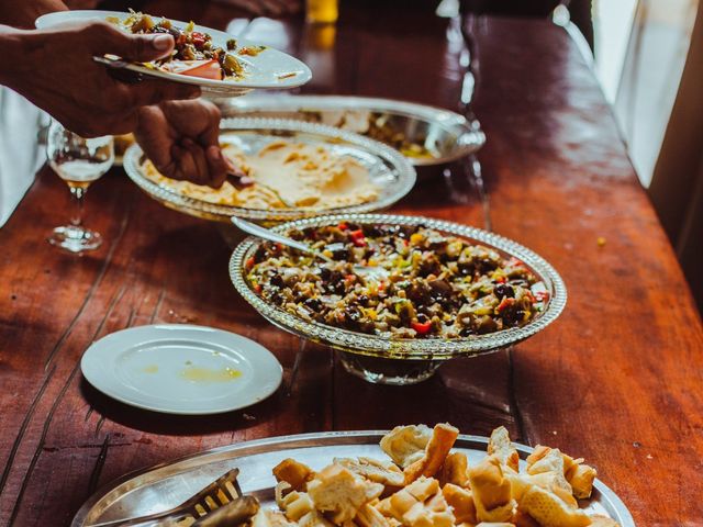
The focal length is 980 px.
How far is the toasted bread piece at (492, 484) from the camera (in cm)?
97.0
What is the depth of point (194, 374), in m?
1.340
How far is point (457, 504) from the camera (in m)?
0.985
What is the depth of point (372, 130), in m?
2.379
